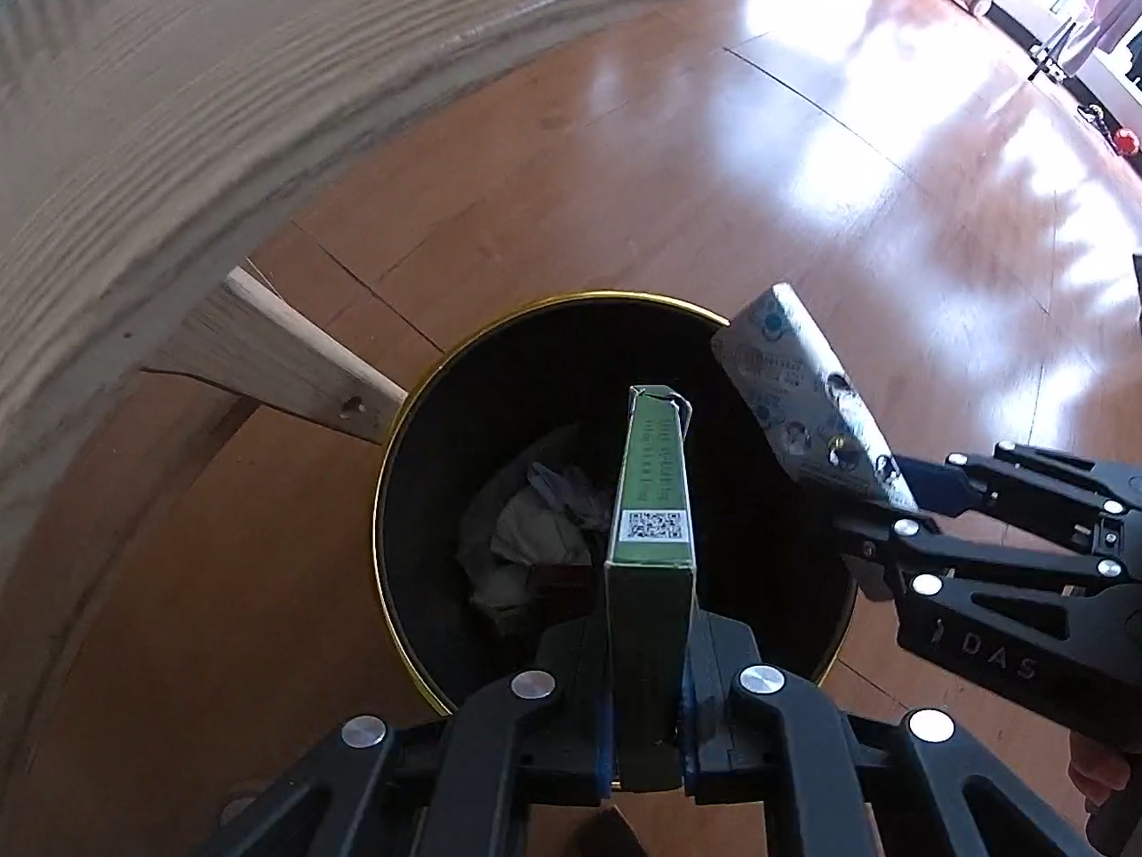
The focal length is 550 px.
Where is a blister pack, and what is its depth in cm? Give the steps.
Position in the image: (802, 400)
Edges: (745, 306), (863, 499)
Span in pixels = √((863 − 745)² + (499 − 306)²) = 226 px
Physical span ≈ 7.2 cm
Depth = focal length × physical span / span in pixels = 550 × 7.2 / 226 = 17.5 cm
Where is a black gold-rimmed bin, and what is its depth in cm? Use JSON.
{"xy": [424, 649], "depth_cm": 22.1}
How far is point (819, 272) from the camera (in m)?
0.689
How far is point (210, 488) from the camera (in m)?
0.425
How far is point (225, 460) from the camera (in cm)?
43.8
